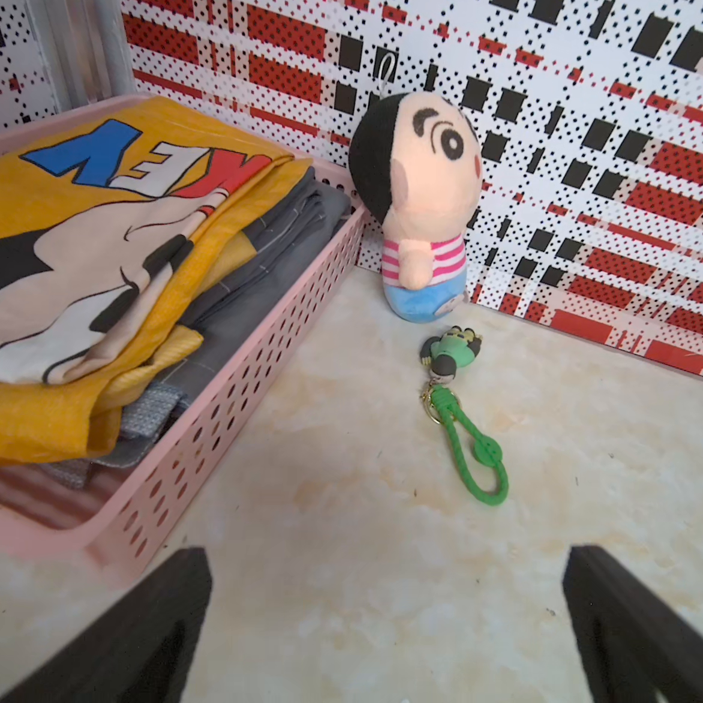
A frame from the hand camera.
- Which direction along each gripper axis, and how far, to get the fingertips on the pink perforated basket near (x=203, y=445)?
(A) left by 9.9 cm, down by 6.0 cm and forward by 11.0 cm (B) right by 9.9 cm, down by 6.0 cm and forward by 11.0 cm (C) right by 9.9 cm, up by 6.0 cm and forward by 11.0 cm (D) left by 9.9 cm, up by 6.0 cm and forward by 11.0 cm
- (A) left by 9.9 cm, down by 6.0 cm and forward by 11.0 cm
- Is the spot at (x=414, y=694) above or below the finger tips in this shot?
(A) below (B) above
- (A) below
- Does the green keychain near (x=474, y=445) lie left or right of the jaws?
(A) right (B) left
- (A) right
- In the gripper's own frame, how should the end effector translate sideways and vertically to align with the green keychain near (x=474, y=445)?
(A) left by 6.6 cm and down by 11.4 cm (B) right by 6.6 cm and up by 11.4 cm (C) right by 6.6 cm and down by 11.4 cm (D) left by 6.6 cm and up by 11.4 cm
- (C) right by 6.6 cm and down by 11.4 cm
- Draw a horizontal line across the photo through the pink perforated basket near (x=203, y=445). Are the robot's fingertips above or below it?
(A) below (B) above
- (A) below
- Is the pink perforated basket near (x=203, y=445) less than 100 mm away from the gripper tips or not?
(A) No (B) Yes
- (A) No
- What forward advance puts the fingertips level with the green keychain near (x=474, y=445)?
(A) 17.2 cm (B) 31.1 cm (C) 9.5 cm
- (A) 17.2 cm
